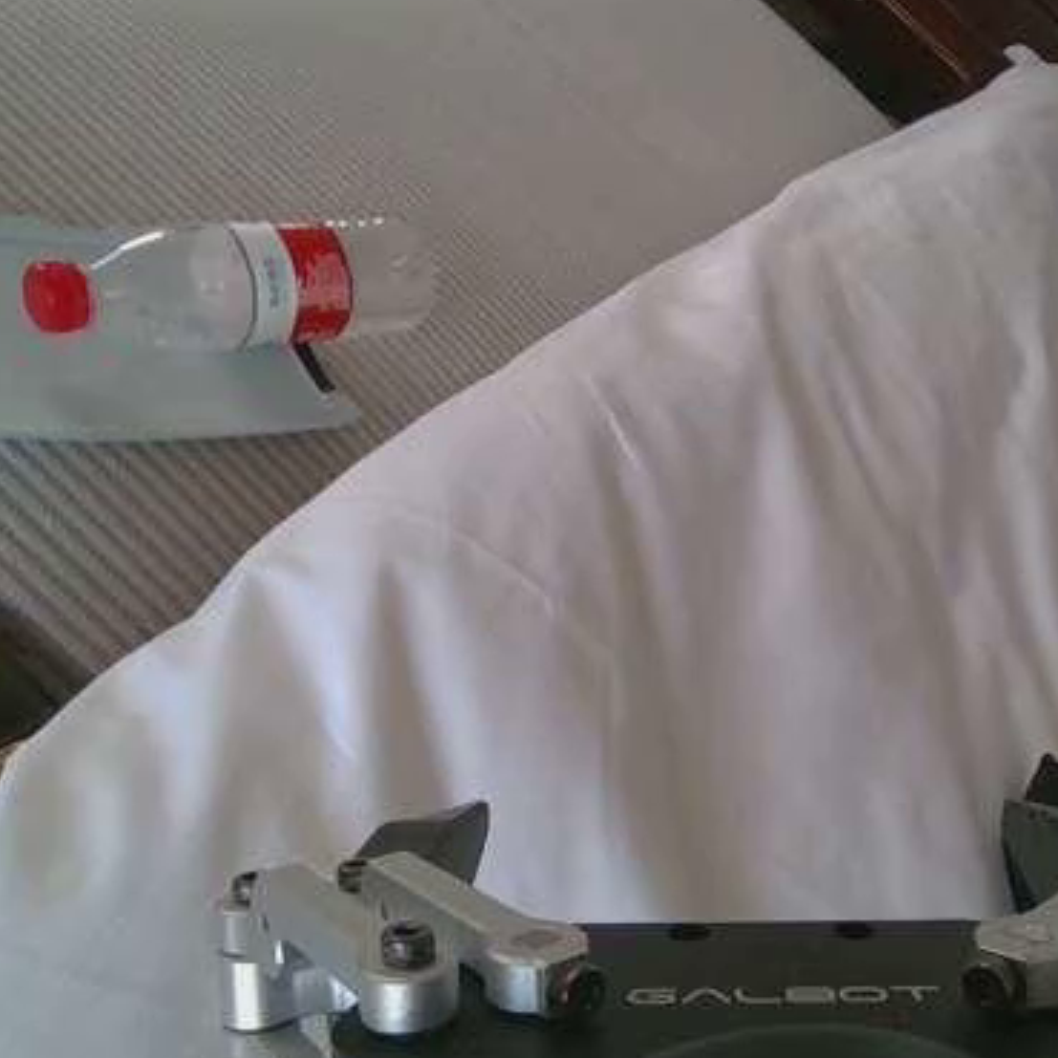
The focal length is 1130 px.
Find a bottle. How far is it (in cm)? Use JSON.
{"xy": [239, 285], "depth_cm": 56.1}
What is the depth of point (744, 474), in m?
0.467
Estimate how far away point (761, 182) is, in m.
1.145
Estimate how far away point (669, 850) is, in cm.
32.1
